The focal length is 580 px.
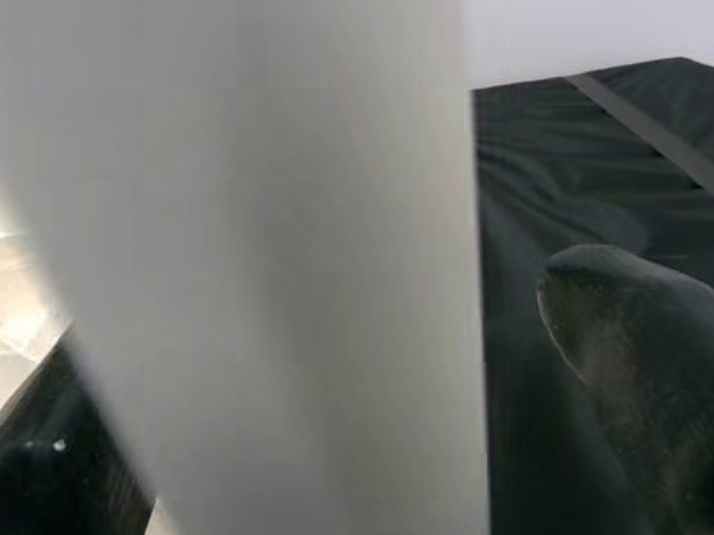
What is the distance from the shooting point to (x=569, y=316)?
0.083m

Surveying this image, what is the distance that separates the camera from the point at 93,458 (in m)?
0.065

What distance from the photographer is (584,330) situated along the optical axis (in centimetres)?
8.0

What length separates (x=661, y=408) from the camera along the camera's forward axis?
2.87 inches

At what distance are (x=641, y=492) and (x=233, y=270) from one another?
0.073 meters

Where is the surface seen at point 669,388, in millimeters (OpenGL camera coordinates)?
(37, -15, -72)

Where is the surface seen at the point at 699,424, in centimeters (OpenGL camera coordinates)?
(3.9, -1.8, -6.9)

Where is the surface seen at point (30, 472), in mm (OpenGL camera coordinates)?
(-35, -22, -62)

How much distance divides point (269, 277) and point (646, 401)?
0.062 metres

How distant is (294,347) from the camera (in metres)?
0.085

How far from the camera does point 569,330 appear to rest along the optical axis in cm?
8.4

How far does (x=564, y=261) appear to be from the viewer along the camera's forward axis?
0.318 ft

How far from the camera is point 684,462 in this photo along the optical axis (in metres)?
0.071

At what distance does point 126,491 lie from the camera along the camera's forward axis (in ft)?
0.225
